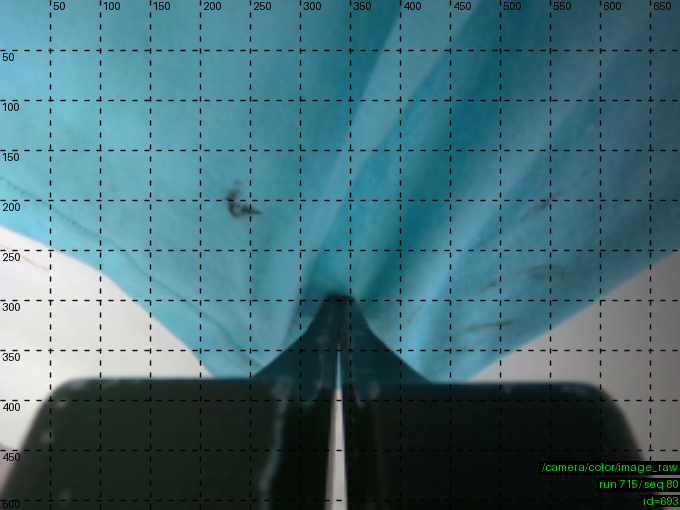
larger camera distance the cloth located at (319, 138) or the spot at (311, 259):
The spot at (311, 259)
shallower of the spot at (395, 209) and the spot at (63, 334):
The spot at (395, 209)
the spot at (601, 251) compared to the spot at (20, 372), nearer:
The spot at (601, 251)
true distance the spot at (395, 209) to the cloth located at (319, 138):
28 millimetres
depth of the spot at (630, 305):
123 millimetres
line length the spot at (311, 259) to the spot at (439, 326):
48 millimetres
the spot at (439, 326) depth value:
138 millimetres
